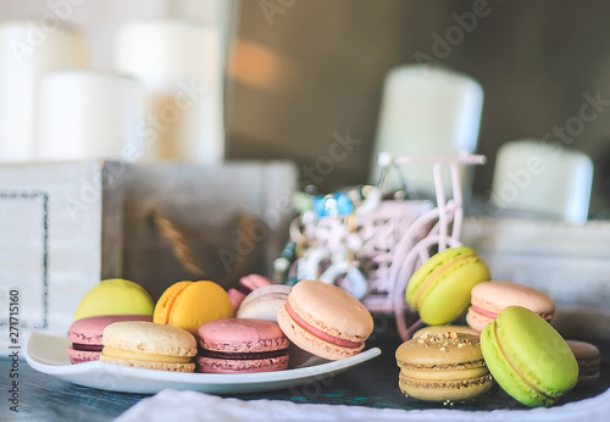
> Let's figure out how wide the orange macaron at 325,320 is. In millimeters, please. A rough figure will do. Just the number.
44
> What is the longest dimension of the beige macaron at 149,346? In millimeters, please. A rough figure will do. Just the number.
45
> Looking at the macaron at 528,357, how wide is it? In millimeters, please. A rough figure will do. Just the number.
46
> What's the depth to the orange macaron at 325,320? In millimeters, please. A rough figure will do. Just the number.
494
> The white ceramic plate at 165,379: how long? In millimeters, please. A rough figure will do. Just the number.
166
